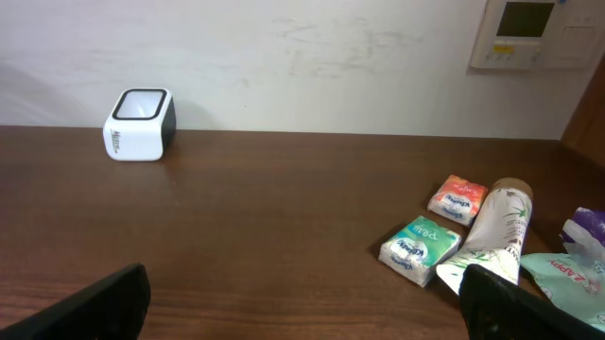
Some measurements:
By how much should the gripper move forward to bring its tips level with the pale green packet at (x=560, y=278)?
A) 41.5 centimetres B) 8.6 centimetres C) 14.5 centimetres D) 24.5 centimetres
C
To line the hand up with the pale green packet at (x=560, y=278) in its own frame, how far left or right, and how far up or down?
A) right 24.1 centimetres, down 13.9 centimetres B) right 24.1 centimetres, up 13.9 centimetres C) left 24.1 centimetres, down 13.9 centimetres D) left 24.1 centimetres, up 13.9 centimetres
A
